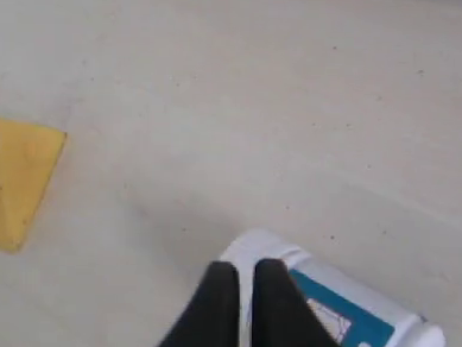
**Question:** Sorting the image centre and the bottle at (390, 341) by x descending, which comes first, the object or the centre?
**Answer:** the object

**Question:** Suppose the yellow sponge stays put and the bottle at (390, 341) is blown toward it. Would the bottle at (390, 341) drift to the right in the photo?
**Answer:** no

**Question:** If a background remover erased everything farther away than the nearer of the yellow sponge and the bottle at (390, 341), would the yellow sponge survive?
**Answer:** no

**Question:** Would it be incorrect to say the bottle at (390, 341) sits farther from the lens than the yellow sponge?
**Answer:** yes

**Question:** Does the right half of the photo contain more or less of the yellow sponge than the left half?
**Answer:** less

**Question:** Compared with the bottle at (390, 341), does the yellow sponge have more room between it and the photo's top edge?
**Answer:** no

